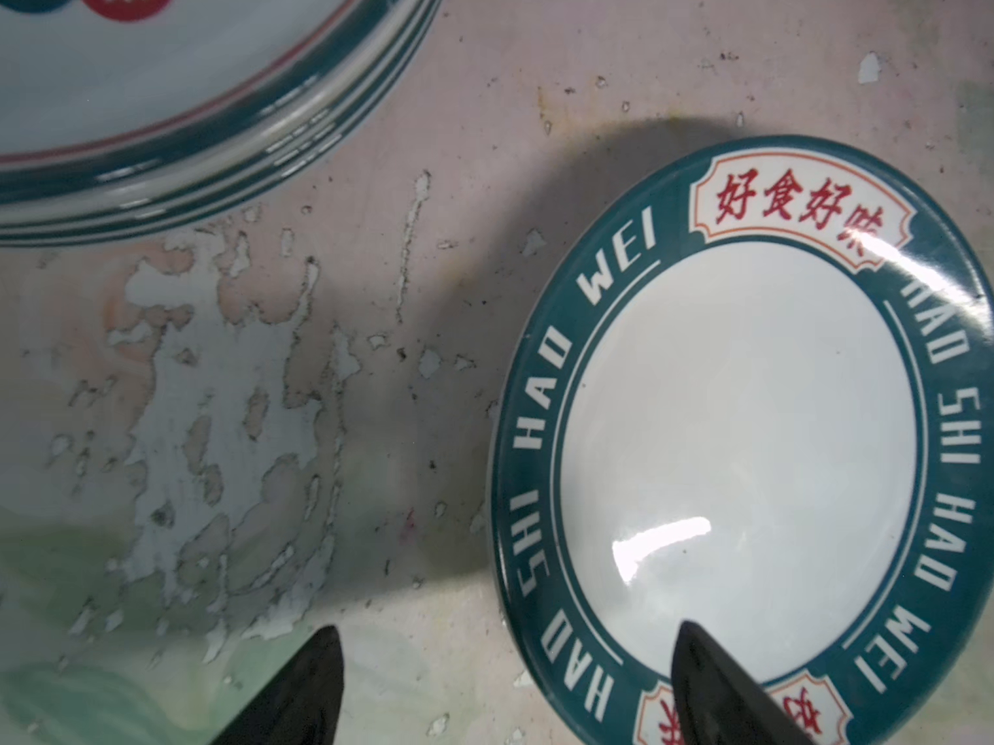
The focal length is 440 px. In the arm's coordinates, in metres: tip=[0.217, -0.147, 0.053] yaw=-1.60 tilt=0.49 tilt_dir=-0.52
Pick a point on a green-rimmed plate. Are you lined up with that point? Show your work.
Green-rimmed plate: at (750, 437)
Where the gripper would land: (464, 554)
Gap right in the picture ≈ 0.101 m
Gap up in the picture ≈ 0.032 m
Picture right, in the arm's axes = (cos(yaw), sin(yaw)) = (cos(-1.60), sin(-1.60)) = (-0.029, -1.000)
Picture up, in the arm's axes = (-sin(yaw), cos(yaw)) = (1.000, -0.029)
Move = gap right × picture right + gap up × picture up = 0.101 × (-0.029, -1.000) + 0.032 × (1.000, -0.029) = (0.029, -0.102) m
New position = tip + move = (0.217, -0.147) + (0.029, -0.102) = (0.246, -0.249) m
Distance to move = √(0.029² + (-0.102)²) = 0.106 m
Lined up (within 0.02 m)? 0.106 ≥ 0.02, so no
